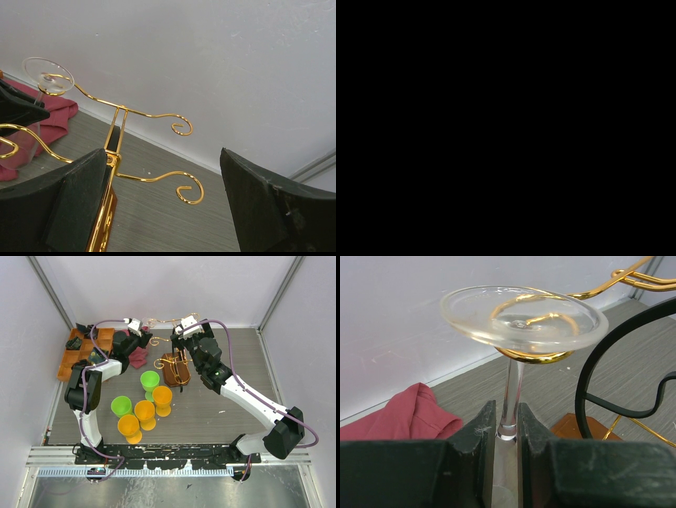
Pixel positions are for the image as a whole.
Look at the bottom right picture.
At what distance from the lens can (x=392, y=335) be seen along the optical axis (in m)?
0.310

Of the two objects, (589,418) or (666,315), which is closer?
(666,315)

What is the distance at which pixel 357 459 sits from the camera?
0.033 metres

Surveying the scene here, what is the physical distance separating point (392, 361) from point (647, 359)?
1.708ft

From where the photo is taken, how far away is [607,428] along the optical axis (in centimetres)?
34.7

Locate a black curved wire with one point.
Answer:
(586, 372)

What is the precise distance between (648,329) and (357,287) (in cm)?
62.3

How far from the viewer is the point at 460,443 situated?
0.246 ft

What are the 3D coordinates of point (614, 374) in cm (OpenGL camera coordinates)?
(22.2, 1.8, -42.9)

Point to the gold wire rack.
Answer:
[535,356]

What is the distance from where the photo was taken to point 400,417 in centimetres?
31.2

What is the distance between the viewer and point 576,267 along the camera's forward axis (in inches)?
17.49

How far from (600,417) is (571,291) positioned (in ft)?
1.007

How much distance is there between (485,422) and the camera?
0.102m

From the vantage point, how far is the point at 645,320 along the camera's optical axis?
15.4cm

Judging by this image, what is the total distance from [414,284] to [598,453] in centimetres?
32.3

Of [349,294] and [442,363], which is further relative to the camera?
[442,363]

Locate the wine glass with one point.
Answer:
(521,314)

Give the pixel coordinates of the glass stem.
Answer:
(513, 387)

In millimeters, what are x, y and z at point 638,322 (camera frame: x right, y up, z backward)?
(101, 47, -157)

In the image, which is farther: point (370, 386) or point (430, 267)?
point (370, 386)
